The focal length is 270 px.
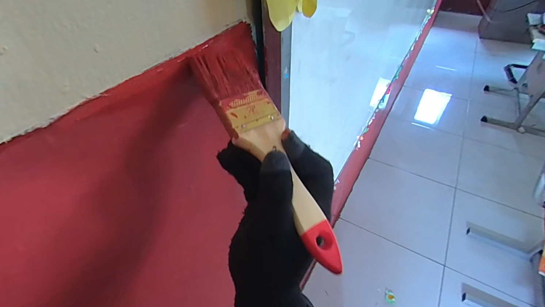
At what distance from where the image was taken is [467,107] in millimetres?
2247

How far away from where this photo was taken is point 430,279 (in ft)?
4.232

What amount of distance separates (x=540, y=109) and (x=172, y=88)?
8.640ft

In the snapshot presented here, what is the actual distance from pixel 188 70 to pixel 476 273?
170.6 centimetres

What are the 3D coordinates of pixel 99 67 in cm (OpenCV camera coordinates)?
(-10.3, -5.1, 15.7)

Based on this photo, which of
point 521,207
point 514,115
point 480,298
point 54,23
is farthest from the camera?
point 514,115

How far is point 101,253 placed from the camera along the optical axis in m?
0.202

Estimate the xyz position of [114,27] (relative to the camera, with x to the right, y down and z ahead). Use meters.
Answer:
(-0.093, -0.074, 0.157)

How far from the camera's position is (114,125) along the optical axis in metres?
0.177

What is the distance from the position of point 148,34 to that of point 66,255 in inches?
6.22

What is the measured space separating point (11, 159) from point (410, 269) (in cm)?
156.5

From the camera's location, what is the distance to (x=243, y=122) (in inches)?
7.94

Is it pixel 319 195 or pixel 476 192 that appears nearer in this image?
pixel 319 195

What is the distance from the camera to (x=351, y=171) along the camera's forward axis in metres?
1.694

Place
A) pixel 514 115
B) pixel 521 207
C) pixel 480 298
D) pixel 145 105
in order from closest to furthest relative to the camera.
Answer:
pixel 145 105, pixel 480 298, pixel 521 207, pixel 514 115

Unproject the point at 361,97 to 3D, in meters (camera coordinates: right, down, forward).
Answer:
(0.394, -0.246, 1.173)

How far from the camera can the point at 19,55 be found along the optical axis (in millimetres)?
125

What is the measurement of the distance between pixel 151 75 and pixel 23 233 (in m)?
0.121

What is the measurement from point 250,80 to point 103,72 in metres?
0.103

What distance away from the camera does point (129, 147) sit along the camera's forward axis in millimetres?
194

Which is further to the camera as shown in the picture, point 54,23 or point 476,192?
point 476,192

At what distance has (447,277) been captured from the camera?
130.2 cm
